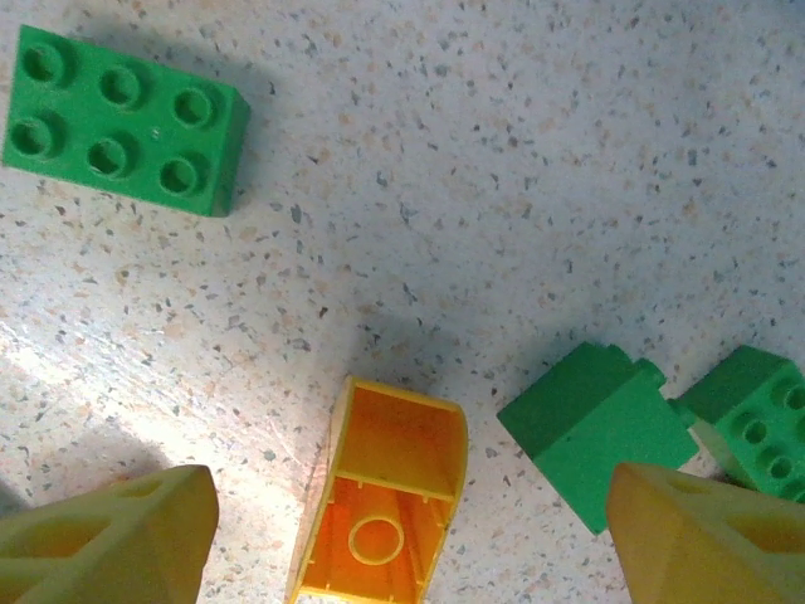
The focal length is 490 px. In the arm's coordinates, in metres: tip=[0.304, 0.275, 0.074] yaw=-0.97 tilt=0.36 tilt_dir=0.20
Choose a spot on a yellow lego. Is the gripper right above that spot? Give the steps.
Yellow lego: at (384, 497)
Going straight down, the gripper lands at: (383, 398)
Error right in the image ≈ -0.002 m
Error up in the image ≈ -0.019 m
Image right, in the arm's axes = (cos(yaw), sin(yaw)) = (cos(-0.97), sin(-0.97)) = (0.565, -0.825)
Image up, in the arm's axes = (-sin(yaw), cos(yaw)) = (0.825, 0.565)
Move = error right × image right + error up × image up = -0.002 × (0.565, -0.825) + (-0.019) × (0.825, 0.565) = (-0.017, -0.009) m
Target = tip + move = (0.304, 0.275) + (-0.017, -0.009) = (0.287, 0.266) m
Distance to move = √((-0.017)² + (-0.009)²) = 0.019 m
Lined up (within 0.02 m)? 0.019 < 0.02, so yes
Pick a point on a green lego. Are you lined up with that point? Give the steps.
Green lego: at (107, 120)
Going straight down, the gripper lands at: (383, 398)
Error right in the image ≈ -0.064 m
Error up in the image ≈ 0.076 m
Image right, in the arm's axes = (cos(yaw), sin(yaw)) = (cos(-0.97), sin(-0.97)) = (0.565, -0.825)
Image up, in the arm's axes = (-sin(yaw), cos(yaw)) = (0.825, 0.565)
Move = error right × image right + error up × image up = -0.064 × (0.565, -0.825) + 0.076 × (0.825, 0.565) = (0.027, 0.096) m
Target = tip + move = (0.304, 0.275) + (0.027, 0.096) = (0.331, 0.371) m
Distance to move = √(0.027² + 0.096²) = 0.100 m
Lined up (within 0.02 m)? 0.100 ≥ 0.02, so no
